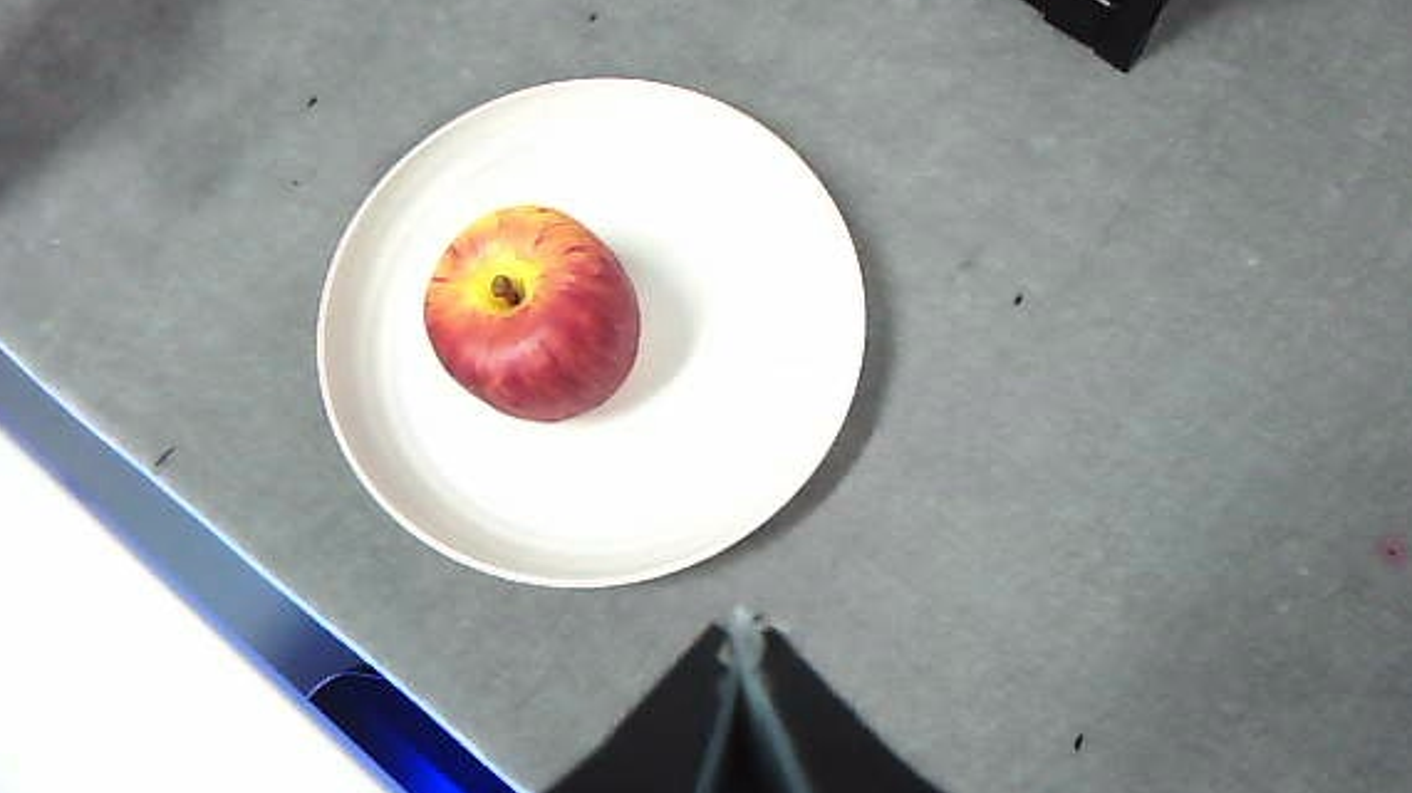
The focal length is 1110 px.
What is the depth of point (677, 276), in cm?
44.1
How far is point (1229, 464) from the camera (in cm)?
41.2
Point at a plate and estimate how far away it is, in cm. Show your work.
Location: (724, 231)
Edges: (318, 333), (863, 333)
Span in the image = 863 - 318 = 545 px
Real span ~ 20.3 cm
Distance = focal length * real span / span in the image = 1110 * 20.3 / 545 = 41.3 cm
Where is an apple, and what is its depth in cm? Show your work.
Location: (531, 311)
Edges: (455, 237), (611, 393)
Span in the image = sqrt((611 - 455)**2 + (393 - 237)**2) = 221 px
Real span ~ 7.5 cm
Distance = focal length * real span / span in the image = 1110 * 7.5 / 221 = 37.7 cm
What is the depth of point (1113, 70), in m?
0.464
